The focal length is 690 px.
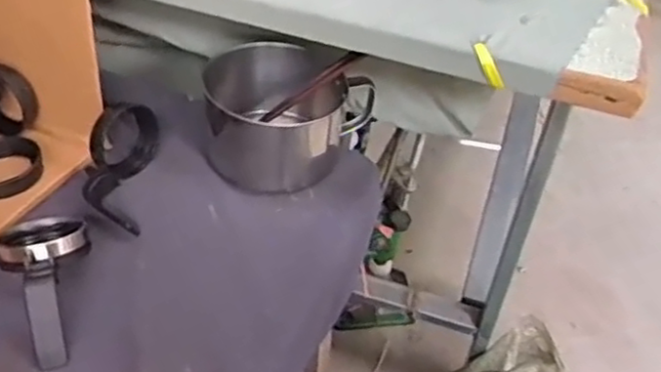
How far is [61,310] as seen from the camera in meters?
0.528

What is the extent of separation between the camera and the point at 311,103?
0.723m

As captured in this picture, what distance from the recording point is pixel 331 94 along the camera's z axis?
2.269 ft

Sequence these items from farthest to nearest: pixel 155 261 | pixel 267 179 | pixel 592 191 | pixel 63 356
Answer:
pixel 592 191 → pixel 267 179 → pixel 155 261 → pixel 63 356

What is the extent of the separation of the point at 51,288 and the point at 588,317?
97.3cm

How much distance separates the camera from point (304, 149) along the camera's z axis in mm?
684

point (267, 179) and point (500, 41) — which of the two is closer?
point (500, 41)

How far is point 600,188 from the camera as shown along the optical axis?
154.7cm

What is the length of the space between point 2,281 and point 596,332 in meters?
0.984

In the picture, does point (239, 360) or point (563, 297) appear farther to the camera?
point (563, 297)

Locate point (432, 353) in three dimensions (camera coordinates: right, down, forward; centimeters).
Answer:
(16.2, 26.8, 110.5)

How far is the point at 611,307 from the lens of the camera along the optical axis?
121.4cm

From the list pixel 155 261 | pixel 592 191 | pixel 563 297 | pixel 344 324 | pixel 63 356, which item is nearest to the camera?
pixel 63 356

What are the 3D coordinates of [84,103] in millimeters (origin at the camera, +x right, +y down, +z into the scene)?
(-235, -78, 665)

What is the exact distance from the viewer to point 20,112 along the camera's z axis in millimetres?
679

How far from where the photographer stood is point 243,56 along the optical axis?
658mm

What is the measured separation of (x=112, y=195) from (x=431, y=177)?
952mm

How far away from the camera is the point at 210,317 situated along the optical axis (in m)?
0.558

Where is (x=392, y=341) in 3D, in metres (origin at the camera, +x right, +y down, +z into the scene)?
(0.102, 0.253, 1.129)

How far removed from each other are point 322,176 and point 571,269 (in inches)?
29.35

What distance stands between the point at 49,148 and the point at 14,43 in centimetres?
10.5

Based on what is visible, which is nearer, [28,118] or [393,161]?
[28,118]
